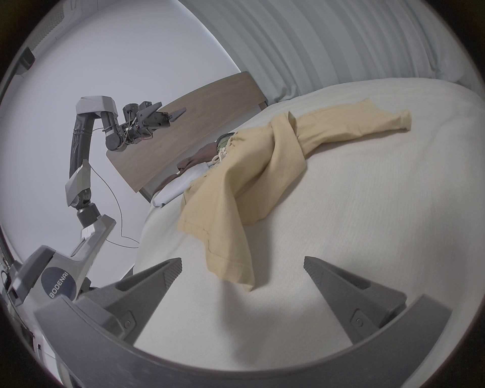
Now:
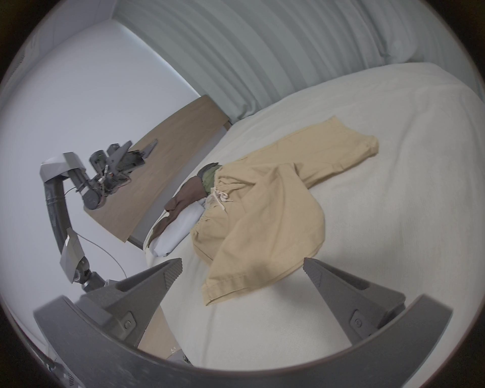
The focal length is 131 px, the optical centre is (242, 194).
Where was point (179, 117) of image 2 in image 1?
[215, 88]
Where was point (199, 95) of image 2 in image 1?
[240, 70]
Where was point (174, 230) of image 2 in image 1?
[176, 184]
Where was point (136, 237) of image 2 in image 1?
[147, 190]
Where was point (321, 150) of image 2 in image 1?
[343, 122]
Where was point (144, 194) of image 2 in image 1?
[164, 153]
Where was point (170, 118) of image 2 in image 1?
[205, 87]
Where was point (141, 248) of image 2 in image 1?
[149, 200]
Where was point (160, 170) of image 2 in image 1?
[185, 133]
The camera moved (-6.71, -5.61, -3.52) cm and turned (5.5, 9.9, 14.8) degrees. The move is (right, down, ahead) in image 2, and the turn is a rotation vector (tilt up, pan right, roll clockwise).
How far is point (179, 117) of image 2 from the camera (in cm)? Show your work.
In image 1: (215, 88)
Lens distortion: too large to triangulate
Depth by eye ≈ 100.6 cm
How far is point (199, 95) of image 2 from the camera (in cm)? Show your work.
In image 1: (240, 70)
Lens distortion: too large to triangulate
Depth by eye ≈ 117.9 cm
